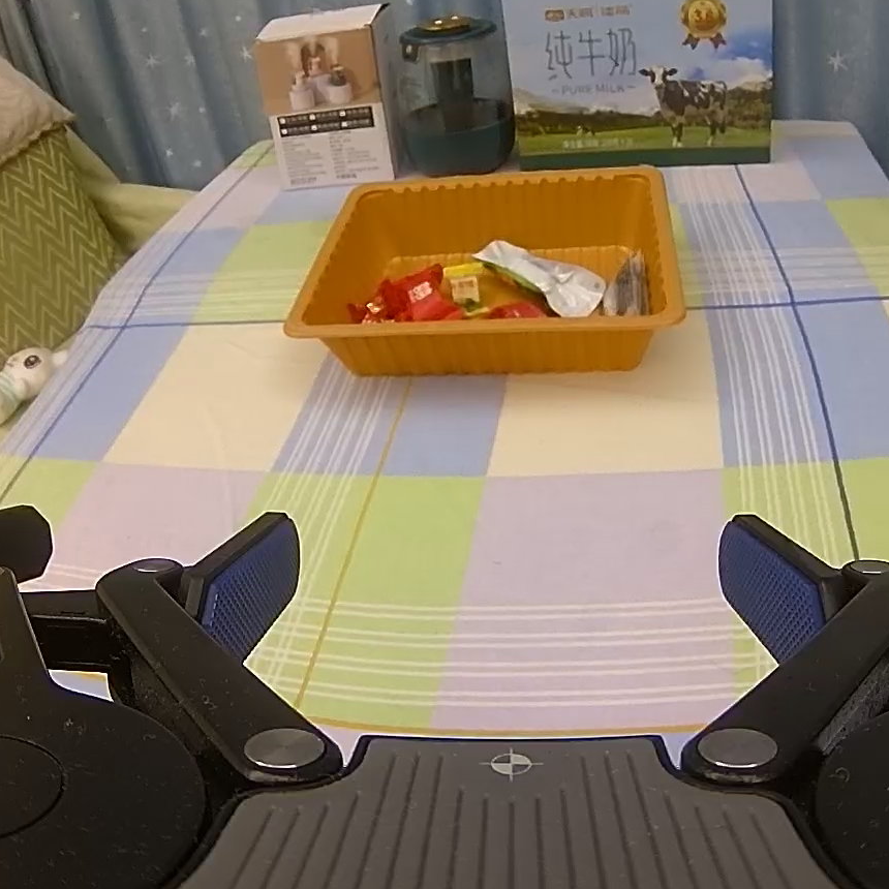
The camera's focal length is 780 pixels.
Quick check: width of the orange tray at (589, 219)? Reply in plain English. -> The estimated width of the orange tray at (589, 219) is 10.7 inches.
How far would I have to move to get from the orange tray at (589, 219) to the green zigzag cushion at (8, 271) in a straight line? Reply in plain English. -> The orange tray at (589, 219) and the green zigzag cushion at (8, 271) sit about 43.3 inches from each other.
